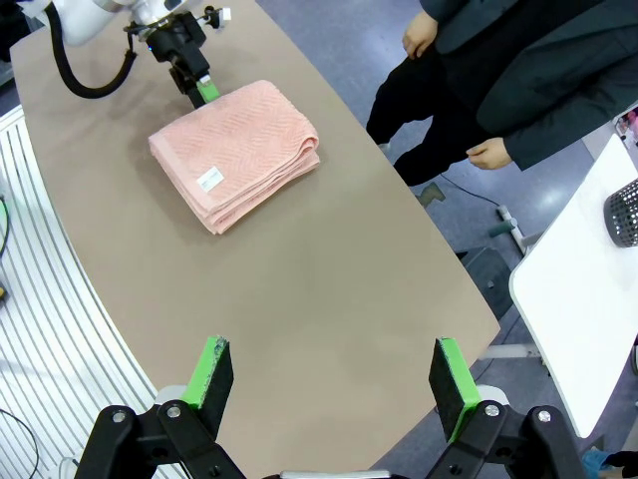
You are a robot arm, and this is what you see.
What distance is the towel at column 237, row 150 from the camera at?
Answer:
About 56.9 cm from the camera.
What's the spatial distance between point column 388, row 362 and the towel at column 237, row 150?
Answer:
approx 44.8 cm
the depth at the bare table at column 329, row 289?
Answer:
It's 61.5 cm away.
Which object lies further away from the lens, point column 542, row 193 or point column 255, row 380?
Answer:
That's point column 542, row 193.
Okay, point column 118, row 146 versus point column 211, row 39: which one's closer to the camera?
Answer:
The closer one is point column 118, row 146.
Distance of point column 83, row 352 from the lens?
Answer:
It's 59.2 cm away.
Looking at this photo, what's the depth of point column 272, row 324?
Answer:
About 57.4 cm.
